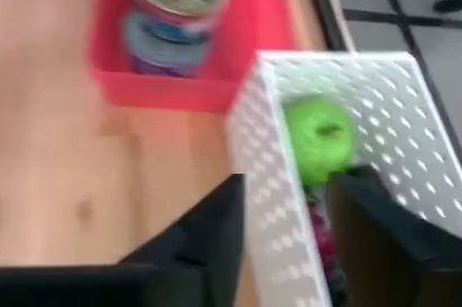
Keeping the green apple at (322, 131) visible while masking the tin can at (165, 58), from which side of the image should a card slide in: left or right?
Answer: left
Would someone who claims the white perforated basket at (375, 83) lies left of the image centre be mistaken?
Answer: yes
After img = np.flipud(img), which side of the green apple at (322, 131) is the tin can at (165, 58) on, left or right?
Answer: left
